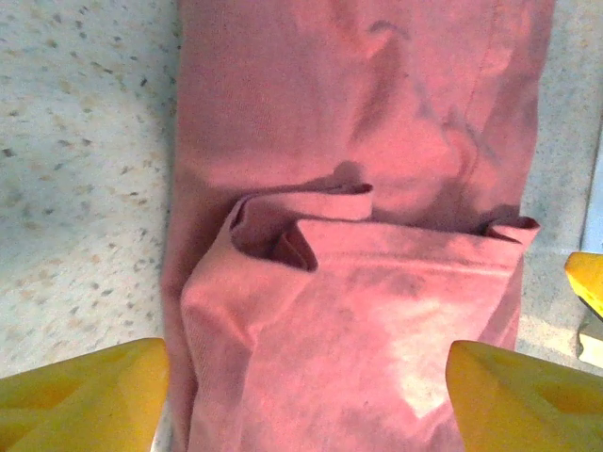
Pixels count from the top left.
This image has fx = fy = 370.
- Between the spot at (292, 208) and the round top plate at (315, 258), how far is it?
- I don't see any round top plate in this image.
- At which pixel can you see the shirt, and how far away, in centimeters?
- (358, 169), 16.7 centimetres
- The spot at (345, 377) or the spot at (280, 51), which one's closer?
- The spot at (280, 51) is nearer the lens.
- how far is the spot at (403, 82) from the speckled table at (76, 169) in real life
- 14.0 centimetres or so.
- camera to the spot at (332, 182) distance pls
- Approximately 15.8 centimetres.
